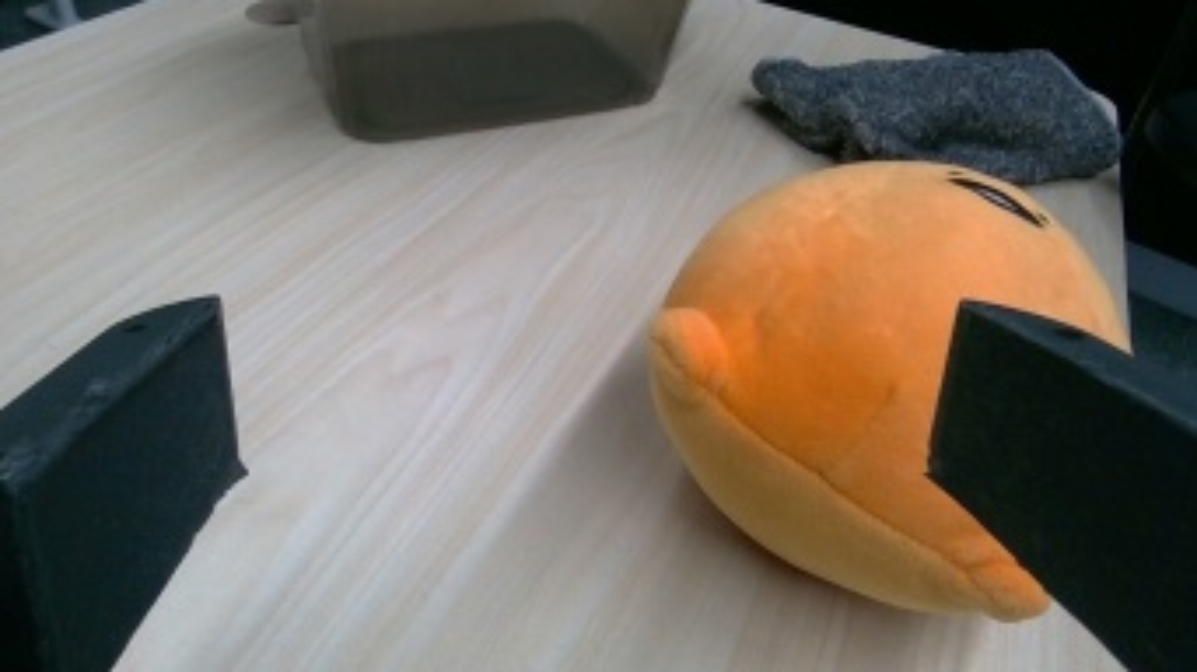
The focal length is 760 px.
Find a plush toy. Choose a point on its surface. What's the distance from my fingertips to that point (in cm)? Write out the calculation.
Where the fingertips would meet: pixel (583, 320), depth: about 11.2 cm
Plush toy: pixel (876, 365), depth: about 17.7 cm
Ahead = object depth - fingertip depth = 17.7 - 11.2 = 6.5 cm
Right of the fingertips: about 7.5 cm
Down from the fingertips: about 1.5 cm
Straight-line distance = sqrt(ahead^2 + right^2 + down^2) = sqrt(6.5^2 + 7.5^2 + 1.5^2) = 10.0 cm
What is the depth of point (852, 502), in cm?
17.8
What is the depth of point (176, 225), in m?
0.339
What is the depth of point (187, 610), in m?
0.210
